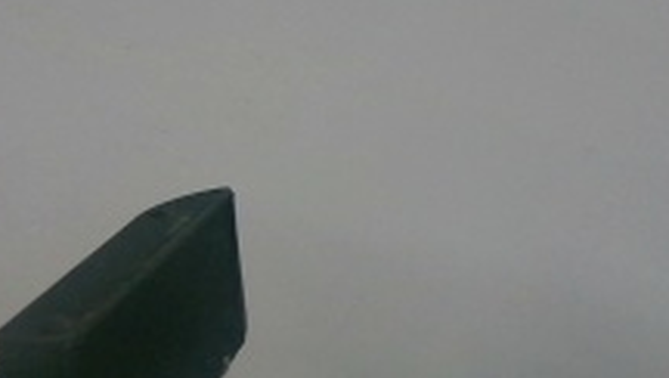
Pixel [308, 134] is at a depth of 24.2 centimetres.
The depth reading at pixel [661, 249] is 18.6 centimetres.
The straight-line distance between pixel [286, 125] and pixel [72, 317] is 18.1 centimetres.
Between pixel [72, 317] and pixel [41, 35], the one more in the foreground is pixel [72, 317].
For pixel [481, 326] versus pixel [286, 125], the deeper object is pixel [286, 125].
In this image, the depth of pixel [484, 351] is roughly 17.8 centimetres.
